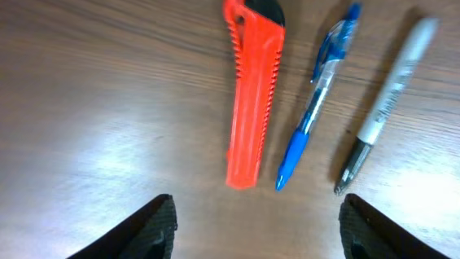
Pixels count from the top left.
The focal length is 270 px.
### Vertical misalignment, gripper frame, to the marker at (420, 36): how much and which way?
4 cm up

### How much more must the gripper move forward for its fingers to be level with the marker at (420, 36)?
9 cm

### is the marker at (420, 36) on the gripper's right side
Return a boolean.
True

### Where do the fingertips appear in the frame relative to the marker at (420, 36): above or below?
Below

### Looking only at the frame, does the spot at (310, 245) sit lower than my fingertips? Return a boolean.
True

